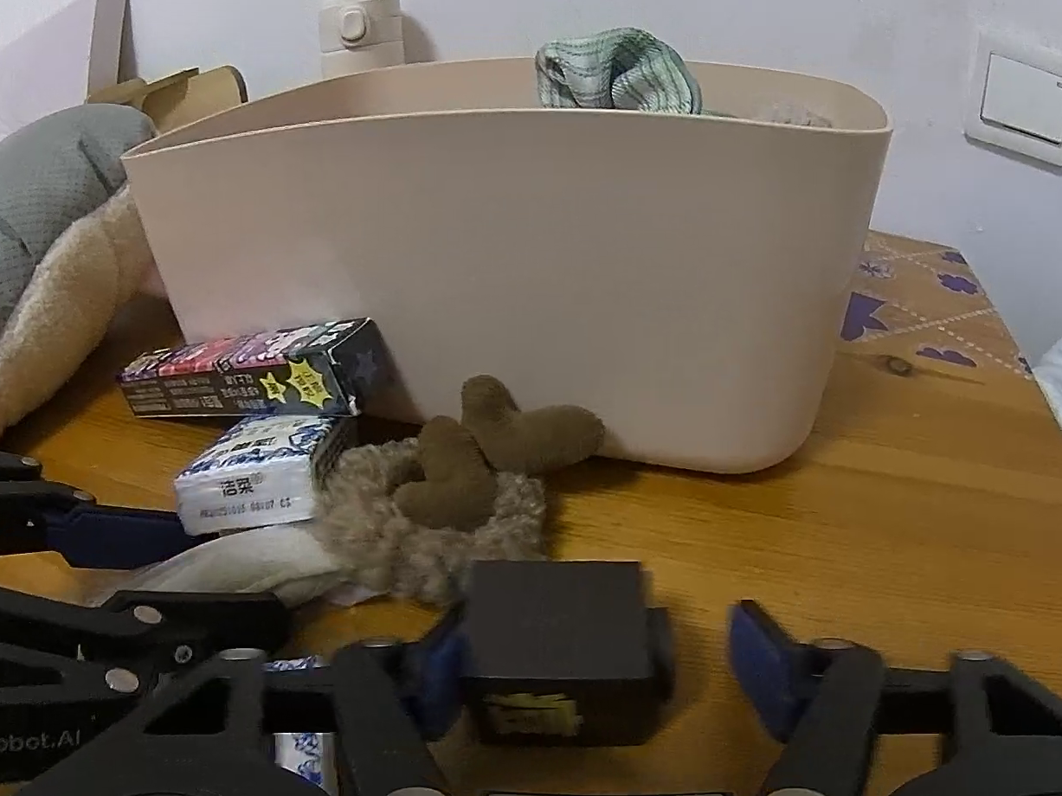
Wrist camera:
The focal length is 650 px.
Prompt: Does the small black box at column 568, row 662 fit in 1.7 cm of space side to side?
Response: No.

Prompt: The small black box at column 568, row 662 or the small dark wrapper at column 312, row 369: which one is farther away from the camera? Reply in plain English.
Response: The small dark wrapper is the more distant one.

Prompt: Now find how far the small dark wrapper at column 312, row 369 is from the small black box at column 568, row 662. (in centimetres) Reply in plain English.
Response: The distance is about 12.5 cm.

